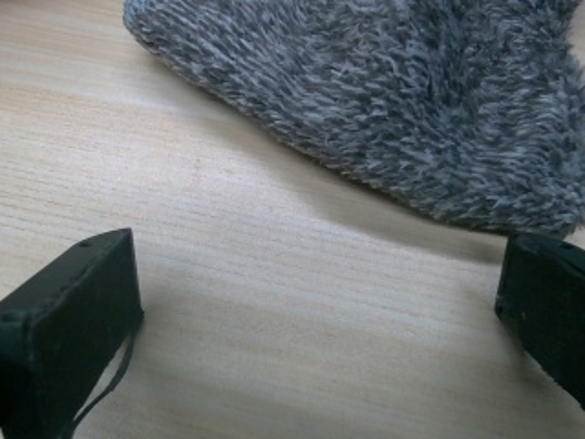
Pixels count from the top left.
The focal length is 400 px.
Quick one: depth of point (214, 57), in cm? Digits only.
11.3

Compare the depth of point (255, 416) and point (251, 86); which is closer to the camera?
point (255, 416)

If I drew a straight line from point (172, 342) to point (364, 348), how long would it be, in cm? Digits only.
4.6

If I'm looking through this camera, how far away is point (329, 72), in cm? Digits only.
10.3

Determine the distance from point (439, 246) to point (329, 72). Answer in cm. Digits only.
5.4

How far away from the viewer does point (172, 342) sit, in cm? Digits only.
9.4

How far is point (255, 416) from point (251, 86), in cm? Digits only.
8.3

